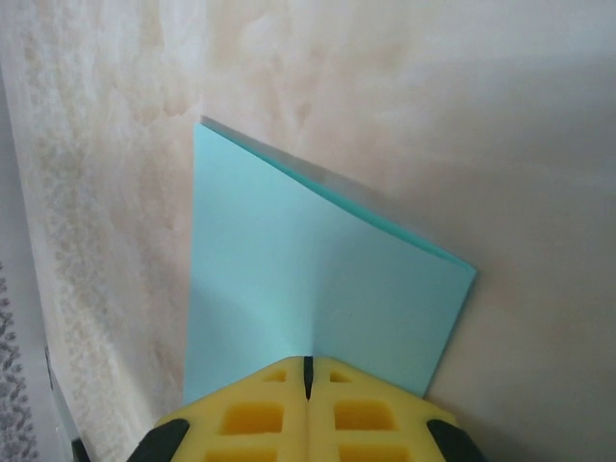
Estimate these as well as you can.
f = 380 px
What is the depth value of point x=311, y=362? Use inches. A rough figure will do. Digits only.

3

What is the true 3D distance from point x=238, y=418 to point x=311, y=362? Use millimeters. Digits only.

22

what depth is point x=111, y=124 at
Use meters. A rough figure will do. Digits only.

0.19

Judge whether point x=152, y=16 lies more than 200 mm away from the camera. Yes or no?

No.

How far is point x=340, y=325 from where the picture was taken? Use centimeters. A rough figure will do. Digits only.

9

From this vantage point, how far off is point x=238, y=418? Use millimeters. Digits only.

71

